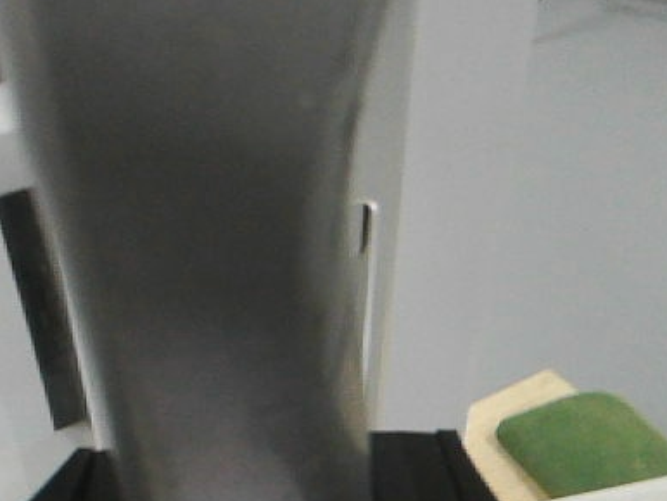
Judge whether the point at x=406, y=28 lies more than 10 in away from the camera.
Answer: no
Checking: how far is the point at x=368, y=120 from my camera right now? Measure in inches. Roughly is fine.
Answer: around 9 in
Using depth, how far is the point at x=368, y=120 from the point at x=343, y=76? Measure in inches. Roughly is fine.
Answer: around 7 in
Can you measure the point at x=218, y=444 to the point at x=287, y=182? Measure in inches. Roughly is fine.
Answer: around 1 in
